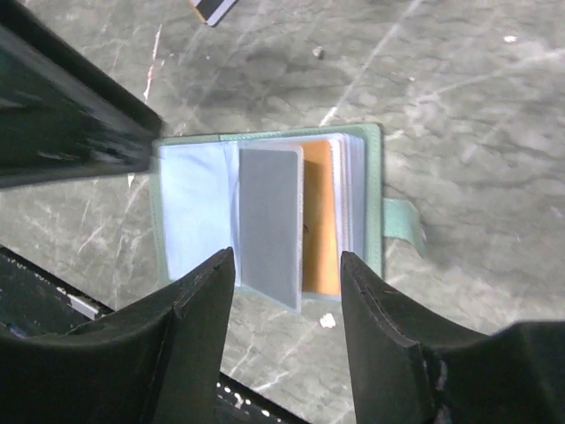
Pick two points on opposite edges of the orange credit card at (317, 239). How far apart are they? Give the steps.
True span ≈ 8.6 cm
Endpoints: (312, 140), (321, 294)
Apparent span = sqrt((321 - 312)^2 + (294 - 140)^2) = 154 px
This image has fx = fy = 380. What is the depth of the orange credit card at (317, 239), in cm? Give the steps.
Distance from the camera = focal length * true span / apparent span = 380 * 8.6 / 154 = 21.2 cm
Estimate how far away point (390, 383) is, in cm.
6.5
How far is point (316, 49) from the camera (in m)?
0.220
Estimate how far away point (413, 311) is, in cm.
8.7
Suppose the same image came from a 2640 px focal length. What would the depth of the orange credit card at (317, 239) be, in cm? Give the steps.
Distance from the camera = focal length * true span / apparent span = 2640 * 8.6 / 154 = 147.4 cm
